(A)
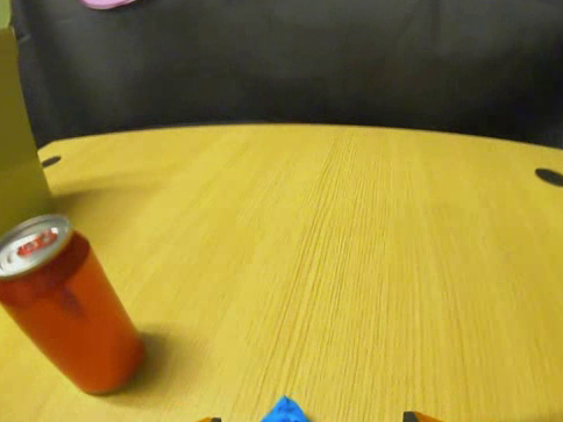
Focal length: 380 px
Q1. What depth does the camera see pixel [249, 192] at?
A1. 42.1 centimetres.

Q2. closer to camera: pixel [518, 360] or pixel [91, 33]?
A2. Pixel [518, 360].

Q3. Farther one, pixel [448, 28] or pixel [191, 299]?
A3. Pixel [448, 28].

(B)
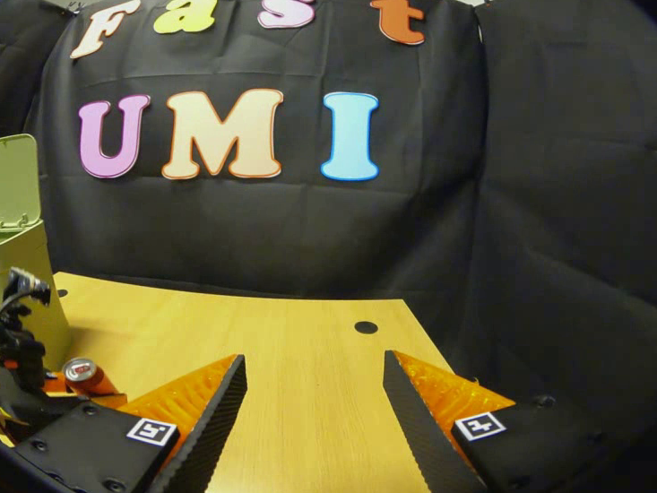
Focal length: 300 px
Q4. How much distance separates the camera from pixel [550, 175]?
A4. 59.8 centimetres.

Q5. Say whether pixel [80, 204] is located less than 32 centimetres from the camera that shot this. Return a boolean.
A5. False

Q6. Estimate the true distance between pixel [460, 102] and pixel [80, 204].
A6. 130.2 centimetres.

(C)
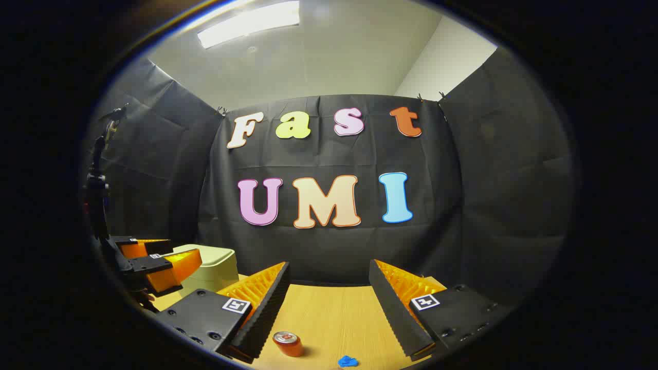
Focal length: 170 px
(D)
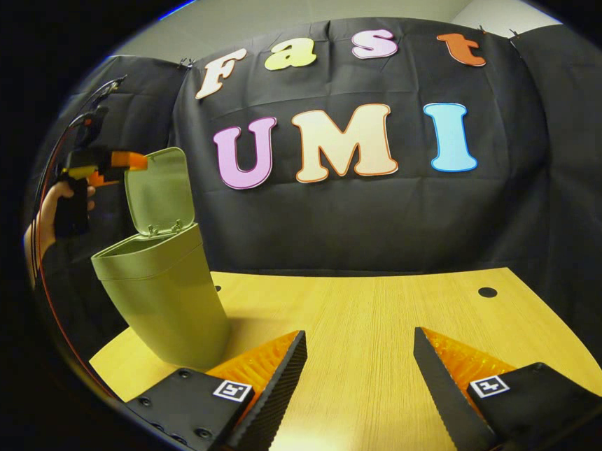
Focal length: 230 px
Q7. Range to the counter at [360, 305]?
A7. 50.2 centimetres.

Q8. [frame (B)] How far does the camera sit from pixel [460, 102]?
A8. 78.5 centimetres.

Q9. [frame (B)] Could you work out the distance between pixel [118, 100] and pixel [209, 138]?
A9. 38.5 centimetres.

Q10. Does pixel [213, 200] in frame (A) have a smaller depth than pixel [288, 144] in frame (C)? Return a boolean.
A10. True

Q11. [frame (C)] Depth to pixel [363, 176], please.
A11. 88.4 centimetres.

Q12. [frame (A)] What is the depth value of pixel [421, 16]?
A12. 59.6 centimetres.

